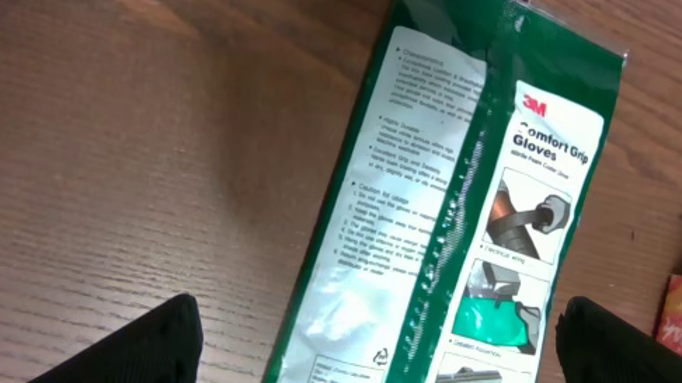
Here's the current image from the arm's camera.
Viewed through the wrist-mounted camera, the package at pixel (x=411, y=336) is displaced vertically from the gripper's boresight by 3.8 inches down.
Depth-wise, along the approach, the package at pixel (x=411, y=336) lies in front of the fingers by 3.4 inches.
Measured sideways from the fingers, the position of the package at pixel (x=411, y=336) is 0.7 inches right.
